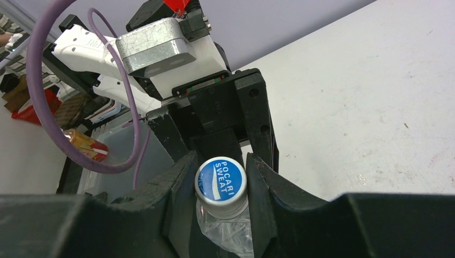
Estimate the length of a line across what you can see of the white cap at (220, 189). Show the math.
Real size ≈ 3.6 cm
Opposite edges: (219, 157), (222, 218)
Apparent size = sqrt((222 - 219)^2 + (218 - 157)^2) = 61 px
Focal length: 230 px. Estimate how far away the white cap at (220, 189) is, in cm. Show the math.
Distance = focal length * real size / apparent size = 230 * 3.6 / 61 = 13.6 cm
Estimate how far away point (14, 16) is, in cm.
55.8
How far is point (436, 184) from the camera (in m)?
0.390
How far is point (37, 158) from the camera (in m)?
2.155
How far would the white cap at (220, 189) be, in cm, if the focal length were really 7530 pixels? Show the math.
Distance = focal length * real size / apparent size = 7530 * 3.6 / 61 = 444.4 cm
